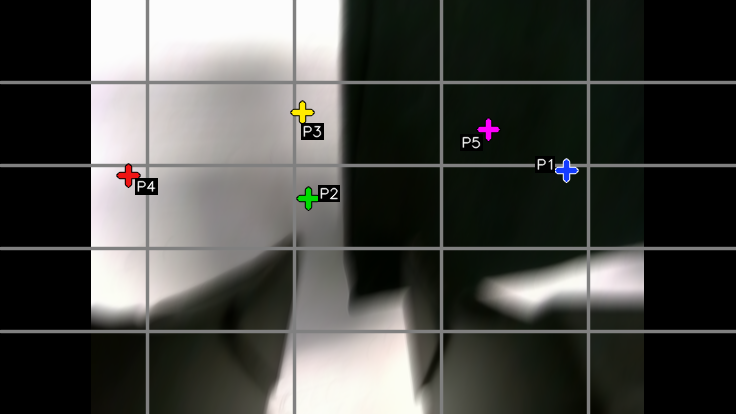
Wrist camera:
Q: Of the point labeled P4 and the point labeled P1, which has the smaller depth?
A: the point labeled P4
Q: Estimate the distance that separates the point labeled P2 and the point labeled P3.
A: 3.5 cm
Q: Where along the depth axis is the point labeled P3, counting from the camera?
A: 12.5 cm
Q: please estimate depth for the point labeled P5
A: 14.8 cm
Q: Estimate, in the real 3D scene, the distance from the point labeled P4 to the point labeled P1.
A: 19.4 cm
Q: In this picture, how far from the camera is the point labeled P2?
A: 14.0 cm
